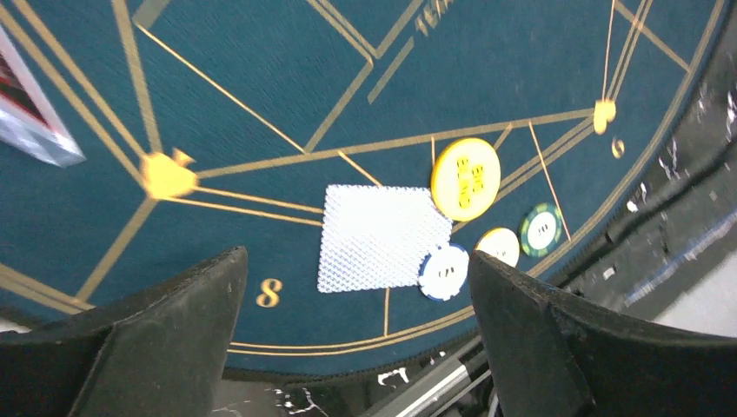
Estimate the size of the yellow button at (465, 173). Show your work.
Actual size ≈ 5.2 cm
Edge pixels: (465, 138), (465, 220)
Apparent size = 220 - 138 = 82 px
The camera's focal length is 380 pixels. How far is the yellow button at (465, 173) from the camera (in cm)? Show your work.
Depth = focal length × actual size / apparent size = 380 × 5.2 / 82 = 24.1 cm
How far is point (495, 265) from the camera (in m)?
0.12
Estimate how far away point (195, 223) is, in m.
0.18
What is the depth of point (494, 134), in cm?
23.9
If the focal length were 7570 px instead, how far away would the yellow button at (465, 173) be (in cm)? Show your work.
Depth = focal length × actual size / apparent size = 7570 × 5.2 / 82 = 480.0 cm
